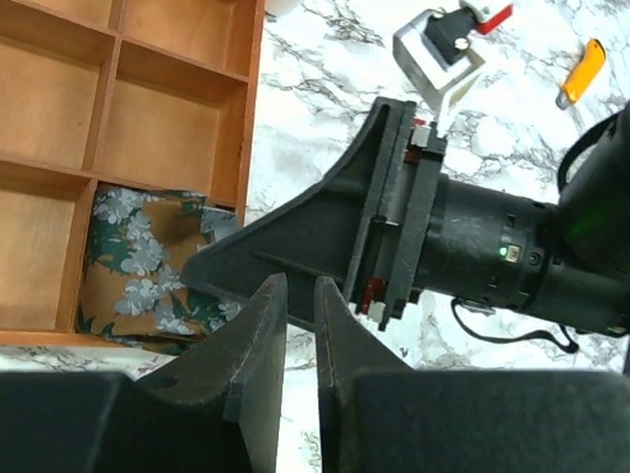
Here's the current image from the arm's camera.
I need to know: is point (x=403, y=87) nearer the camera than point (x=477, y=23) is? No
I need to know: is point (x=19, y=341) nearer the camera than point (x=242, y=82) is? Yes
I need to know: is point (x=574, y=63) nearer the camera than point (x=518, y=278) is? No
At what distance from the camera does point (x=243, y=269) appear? About 22.6 cm
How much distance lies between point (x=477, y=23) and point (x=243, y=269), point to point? About 15.5 cm
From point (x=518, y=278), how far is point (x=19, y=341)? About 23.3 cm
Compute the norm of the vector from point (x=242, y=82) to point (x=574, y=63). About 56.7 cm
